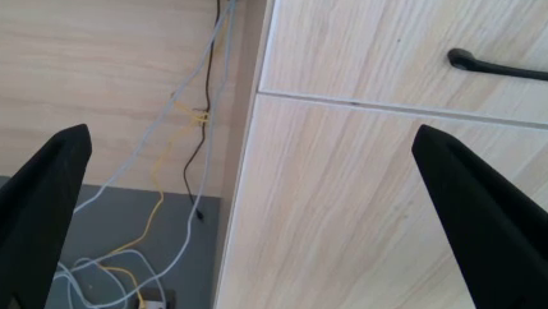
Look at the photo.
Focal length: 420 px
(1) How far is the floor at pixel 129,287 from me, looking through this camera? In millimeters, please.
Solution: Roughly 1035 mm from the viewpoint.
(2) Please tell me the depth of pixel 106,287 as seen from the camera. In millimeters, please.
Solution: Maybe 1027 mm.
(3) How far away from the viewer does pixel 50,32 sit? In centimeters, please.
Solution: I'd estimate 86.0 cm.
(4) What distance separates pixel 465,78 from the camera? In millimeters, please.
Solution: The depth is 386 mm.
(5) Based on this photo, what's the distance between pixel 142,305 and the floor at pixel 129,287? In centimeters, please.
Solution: Best guess: 6.1 cm.
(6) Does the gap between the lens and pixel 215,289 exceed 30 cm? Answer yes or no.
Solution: yes
